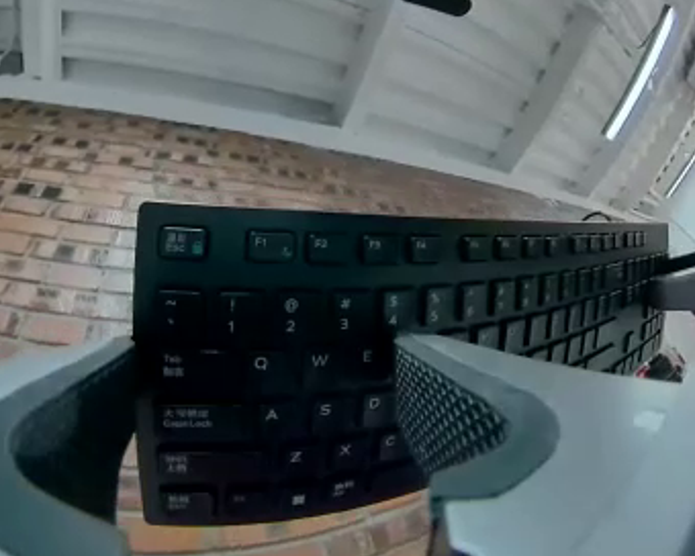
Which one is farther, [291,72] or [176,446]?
[291,72]

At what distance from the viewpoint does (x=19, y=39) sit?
59.6cm

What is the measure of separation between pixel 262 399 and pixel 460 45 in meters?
2.071

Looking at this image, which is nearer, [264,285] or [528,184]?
[264,285]

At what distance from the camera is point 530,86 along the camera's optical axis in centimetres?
192.5

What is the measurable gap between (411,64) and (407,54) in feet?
0.232

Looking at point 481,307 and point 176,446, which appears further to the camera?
point 481,307

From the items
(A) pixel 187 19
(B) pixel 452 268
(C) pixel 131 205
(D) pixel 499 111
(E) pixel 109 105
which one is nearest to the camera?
(B) pixel 452 268

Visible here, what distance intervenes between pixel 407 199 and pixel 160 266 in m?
1.219

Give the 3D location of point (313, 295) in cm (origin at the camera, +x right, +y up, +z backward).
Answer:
(-1.1, -0.6, -10.3)

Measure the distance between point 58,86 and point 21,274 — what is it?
3.117ft

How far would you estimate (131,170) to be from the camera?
67.1 cm

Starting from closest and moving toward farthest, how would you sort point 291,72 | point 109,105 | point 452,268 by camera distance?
point 452,268 → point 109,105 → point 291,72

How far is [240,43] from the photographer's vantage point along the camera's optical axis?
109.2 centimetres

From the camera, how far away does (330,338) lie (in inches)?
4.24

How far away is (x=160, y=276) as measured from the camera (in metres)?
0.085

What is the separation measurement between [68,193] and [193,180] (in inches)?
13.39

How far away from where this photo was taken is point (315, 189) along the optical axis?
3.270 ft

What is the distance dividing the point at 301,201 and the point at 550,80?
7.299 feet

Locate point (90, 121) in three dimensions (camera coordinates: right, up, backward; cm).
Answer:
(-83.5, 48.0, -69.7)

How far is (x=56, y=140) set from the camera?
0.585m

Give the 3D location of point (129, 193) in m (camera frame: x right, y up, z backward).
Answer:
(-0.541, 0.191, -0.628)

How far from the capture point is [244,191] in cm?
83.4
